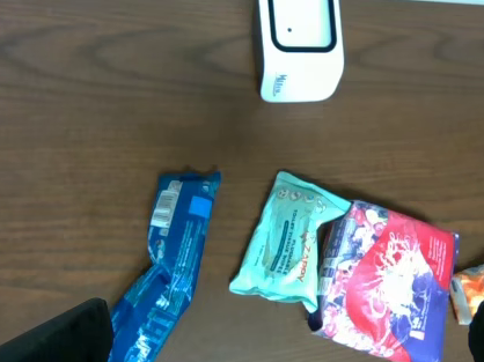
> the blue pack at [151, 308] less than 100 mm from the end effector fingertips
A. No B. Yes
A
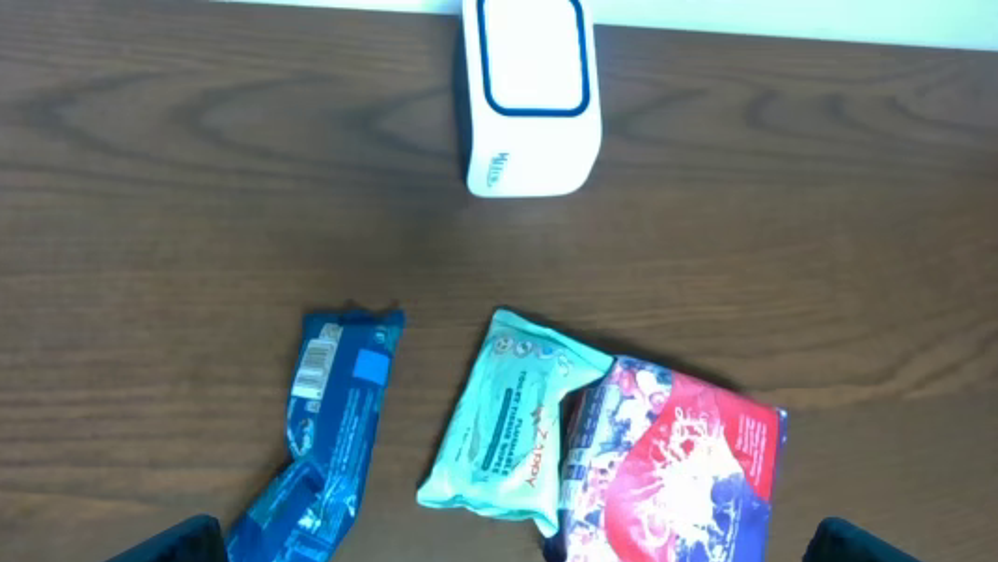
> the blue packet at [293, 525] less than 500 mm from the end effector fingertips
A. No B. Yes
B
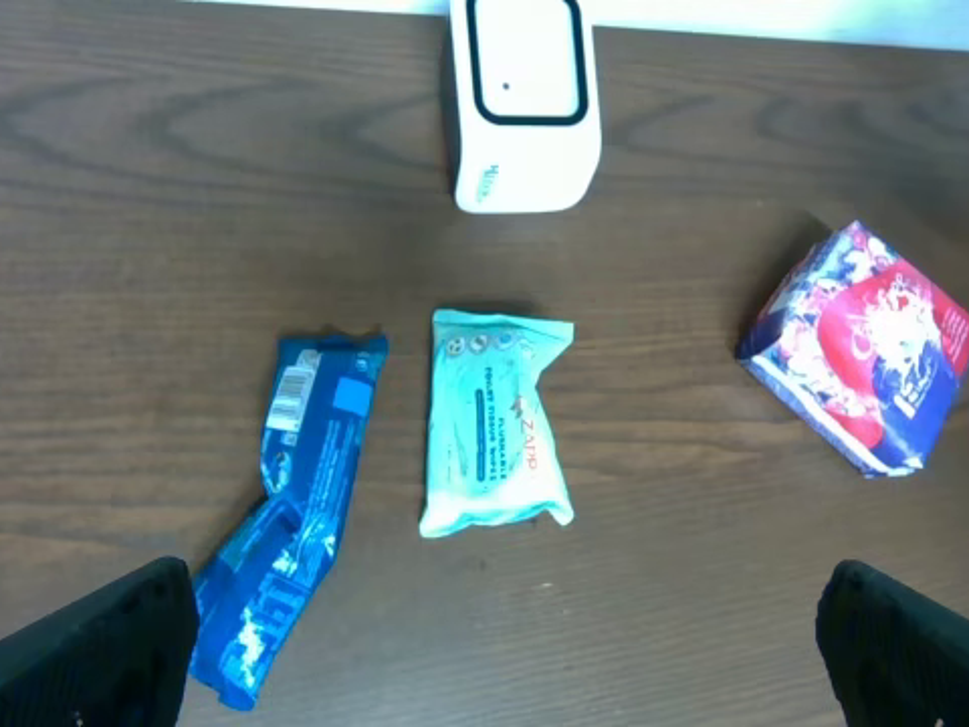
> the teal packet at [495, 481] less than 100 mm from the end effector fingertips
A. No B. Yes
A
